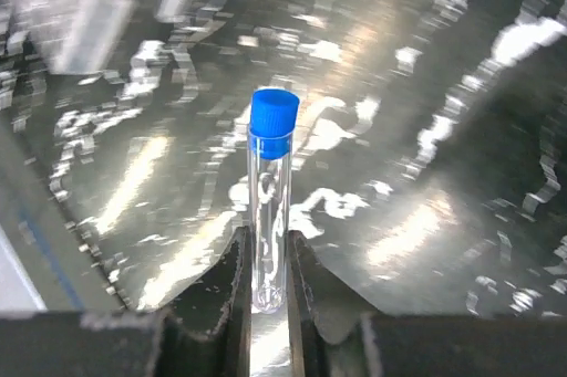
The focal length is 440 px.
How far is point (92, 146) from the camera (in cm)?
38.1
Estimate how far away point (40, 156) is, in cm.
43.1
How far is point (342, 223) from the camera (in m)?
0.260
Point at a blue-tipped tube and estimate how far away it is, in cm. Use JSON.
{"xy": [275, 105], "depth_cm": 11.0}
